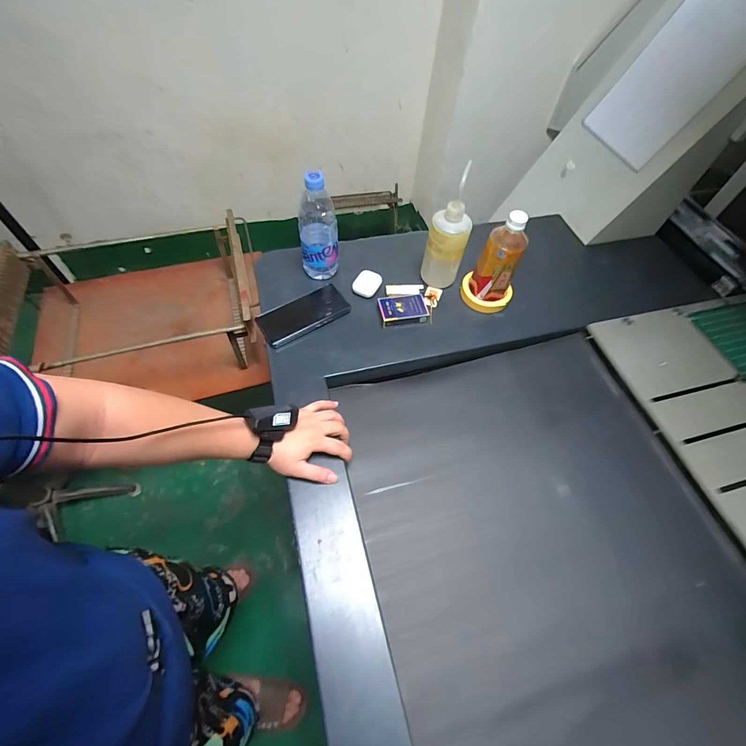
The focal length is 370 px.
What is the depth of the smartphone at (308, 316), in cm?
70.9
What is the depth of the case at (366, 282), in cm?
74.3
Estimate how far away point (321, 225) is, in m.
0.659
